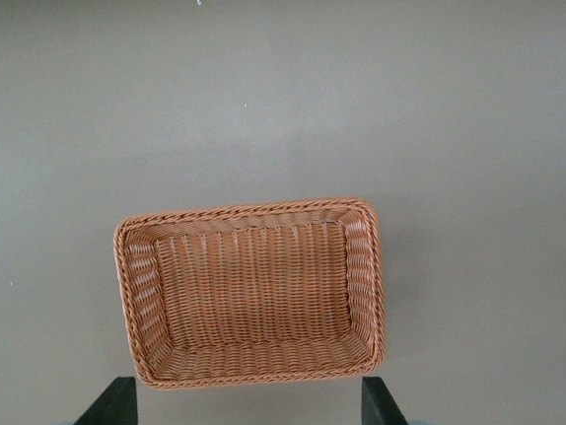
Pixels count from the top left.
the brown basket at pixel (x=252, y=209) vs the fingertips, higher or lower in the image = higher
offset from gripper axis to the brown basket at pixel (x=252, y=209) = left: 2 centimetres, up: 7 centimetres
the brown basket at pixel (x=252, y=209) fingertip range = 34 centimetres
